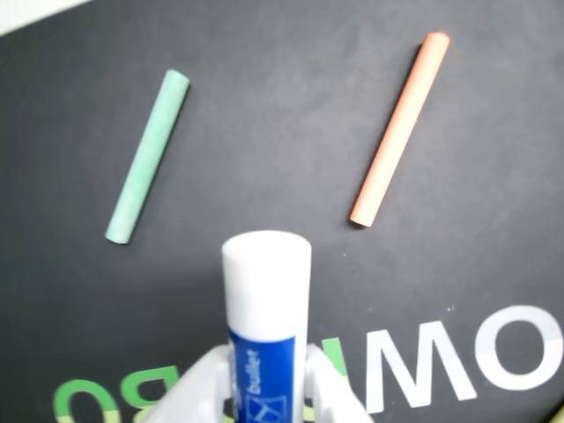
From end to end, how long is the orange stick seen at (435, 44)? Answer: around 7.8 cm
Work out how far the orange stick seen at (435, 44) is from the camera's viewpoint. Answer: around 11.5 cm
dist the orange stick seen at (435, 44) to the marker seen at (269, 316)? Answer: around 11.5 cm
